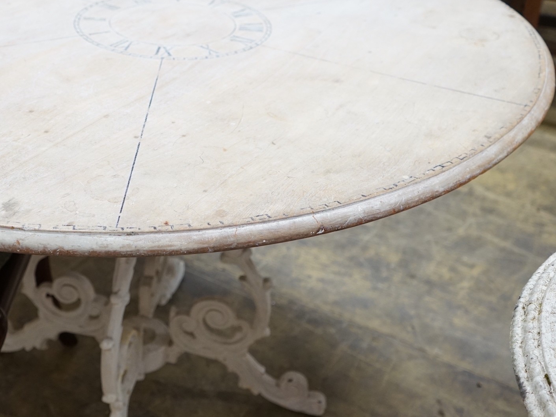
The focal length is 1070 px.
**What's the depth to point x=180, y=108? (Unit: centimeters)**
It's about 157.0 centimeters away.

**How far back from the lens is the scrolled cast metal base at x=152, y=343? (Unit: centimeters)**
Roughly 194.9 centimeters from the viewpoint.

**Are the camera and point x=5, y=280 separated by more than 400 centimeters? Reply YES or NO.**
NO.

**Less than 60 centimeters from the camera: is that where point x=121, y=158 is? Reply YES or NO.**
NO.

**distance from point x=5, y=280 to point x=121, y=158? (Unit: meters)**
That's roughly 0.324 meters.

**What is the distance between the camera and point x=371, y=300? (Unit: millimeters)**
2310 millimeters from the camera.

